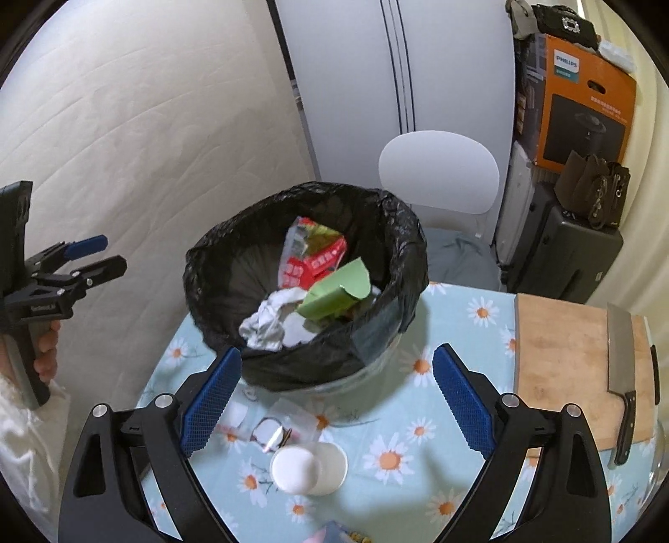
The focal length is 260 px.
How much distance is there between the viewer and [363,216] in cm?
31.2

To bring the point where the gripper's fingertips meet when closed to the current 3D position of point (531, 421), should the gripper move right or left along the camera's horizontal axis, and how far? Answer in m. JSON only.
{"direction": "right", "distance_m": 0.060}

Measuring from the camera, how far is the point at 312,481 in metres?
0.183

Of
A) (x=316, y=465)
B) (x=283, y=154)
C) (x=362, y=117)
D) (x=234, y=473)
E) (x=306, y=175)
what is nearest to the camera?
(x=316, y=465)

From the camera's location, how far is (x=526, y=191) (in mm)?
808

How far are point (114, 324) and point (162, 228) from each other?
210 mm

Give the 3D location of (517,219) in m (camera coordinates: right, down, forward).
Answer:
(0.844, -0.269, 0.944)

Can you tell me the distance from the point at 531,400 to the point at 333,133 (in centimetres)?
128.4

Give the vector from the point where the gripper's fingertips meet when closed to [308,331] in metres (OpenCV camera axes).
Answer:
(-0.034, 0.034, 0.202)

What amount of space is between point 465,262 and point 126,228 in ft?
2.943

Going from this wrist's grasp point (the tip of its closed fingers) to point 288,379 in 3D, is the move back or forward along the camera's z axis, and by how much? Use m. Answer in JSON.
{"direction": "forward", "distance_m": 0.075}

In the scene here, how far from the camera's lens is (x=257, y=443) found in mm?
231

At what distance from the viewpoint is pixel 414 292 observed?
0.707 ft

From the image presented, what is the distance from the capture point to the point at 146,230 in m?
0.387

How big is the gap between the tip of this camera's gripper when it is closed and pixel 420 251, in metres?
0.126

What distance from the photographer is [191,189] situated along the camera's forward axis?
1.547 ft

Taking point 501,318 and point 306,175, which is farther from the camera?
point 306,175

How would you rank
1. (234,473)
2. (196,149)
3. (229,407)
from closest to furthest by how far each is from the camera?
1. (234,473)
2. (229,407)
3. (196,149)

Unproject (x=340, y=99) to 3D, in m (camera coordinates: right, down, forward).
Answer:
(0.030, -0.826, 0.982)

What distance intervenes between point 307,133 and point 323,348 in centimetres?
128.0

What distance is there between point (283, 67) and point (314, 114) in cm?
31.0

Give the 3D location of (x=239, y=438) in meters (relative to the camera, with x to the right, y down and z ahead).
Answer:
(-0.133, 0.228, 0.295)

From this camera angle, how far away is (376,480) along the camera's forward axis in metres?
0.234

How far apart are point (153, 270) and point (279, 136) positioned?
21.86 inches

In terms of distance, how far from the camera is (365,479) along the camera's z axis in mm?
238

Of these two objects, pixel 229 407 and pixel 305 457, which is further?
pixel 229 407

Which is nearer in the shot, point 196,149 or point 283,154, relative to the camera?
point 196,149
